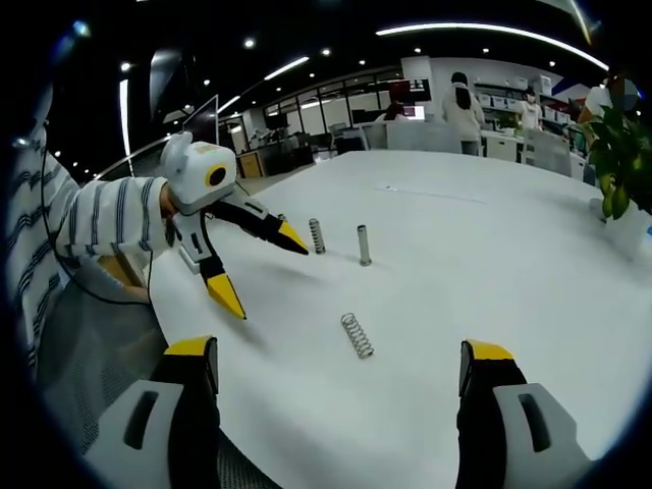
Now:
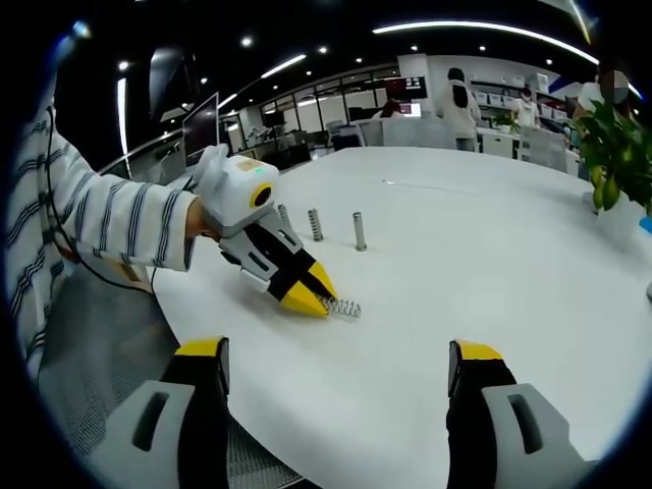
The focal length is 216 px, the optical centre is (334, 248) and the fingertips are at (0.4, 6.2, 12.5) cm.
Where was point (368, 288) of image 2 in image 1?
[373, 304]
